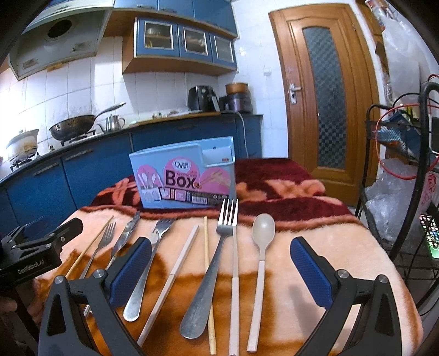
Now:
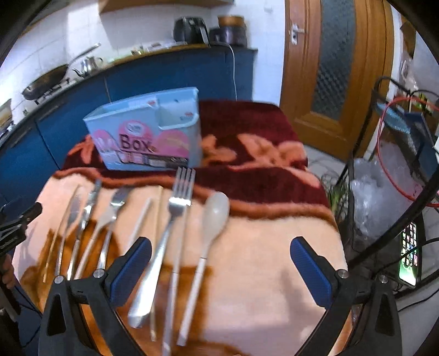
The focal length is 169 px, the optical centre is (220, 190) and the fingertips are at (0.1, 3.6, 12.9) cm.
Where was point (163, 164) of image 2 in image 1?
[205, 201]
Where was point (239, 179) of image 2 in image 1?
[275, 207]
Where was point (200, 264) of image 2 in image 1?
[260, 267]
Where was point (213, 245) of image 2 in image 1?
[267, 253]
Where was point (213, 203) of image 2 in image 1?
[261, 220]
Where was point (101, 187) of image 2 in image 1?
[140, 219]
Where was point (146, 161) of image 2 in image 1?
[188, 198]
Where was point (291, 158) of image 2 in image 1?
[313, 191]
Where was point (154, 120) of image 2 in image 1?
[200, 158]
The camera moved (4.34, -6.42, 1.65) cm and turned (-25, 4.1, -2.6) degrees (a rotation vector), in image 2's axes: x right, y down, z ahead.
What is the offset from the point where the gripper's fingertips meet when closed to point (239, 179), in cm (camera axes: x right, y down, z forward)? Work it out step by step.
Same point in image 1: (275, 207)
Lens distortion: small
Corrected for the turn = (275, 207) rotated by (25, -4.1, 2.6) degrees = (265, 134)
Shift in y = 134 - 179 = -45 px
Pixels from centre = 134 - 190 = -56 px
Depth = (focal length * move down - pixels from centre * move ahead) / shift = (169 * (-6.42) - (-56) * 1.65) / (-45) = (-1084.98 - (-92.4)) / (-45) = -992.58 / (-45) = 22.1 cm
Right of the camera = (x - centre x) * depth / focal length = (239 - 220) * 22.1 / 169 = 2.5 cm
Down from the camera = (y - centre y) * depth / focal length = (179 - 190) * 22.1 / 169 = -1.4 cm
Offset = (right, down, depth) - fingertips = (2.5, -1.4, 22.1) - (0.1, 3.6, 12.9) = (2.4, -5.0, 9.2) cm
Between the fingers? no
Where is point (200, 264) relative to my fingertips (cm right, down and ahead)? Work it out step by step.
Same point in image 1: (260, 267)
Lens distortion: small
Corrected for the turn = (260, 267) rotated by (25, -4.1, 2.6) degrees = (243, 189)
Shift in y = 189 - 264 = -75 px
Pixels from centre = 189 - 190 = -1 px
Depth = (focal length * move down - pixels from centre * move ahead) / shift = (169 * (-6.42) - (-1) * 1.65) / (-75) = (-1084.98 - (-1.65)) / (-75) = -1083.33 / (-75) = 14.4 cm
Right of the camera: about -1.8 cm
Down from the camera: about 6.8 cm
Offset = (right, down, depth) - fingertips = (-1.8, 6.8, 14.4) - (0.1, 3.6, 12.9) = (-1.9, 3.2, 1.5) cm
Between the fingers? no
